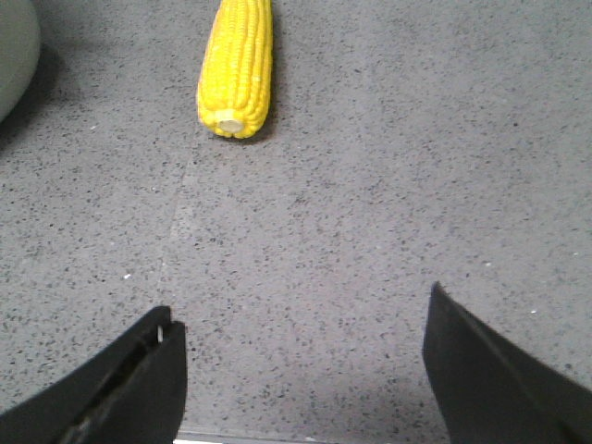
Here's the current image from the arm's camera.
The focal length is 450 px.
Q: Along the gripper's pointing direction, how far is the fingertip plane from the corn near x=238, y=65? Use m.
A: 0.235 metres in the pointing direction.
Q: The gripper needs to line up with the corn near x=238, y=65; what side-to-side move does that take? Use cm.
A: About 4.3 centimetres left, I think.
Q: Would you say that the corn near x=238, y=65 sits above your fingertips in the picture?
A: Yes.
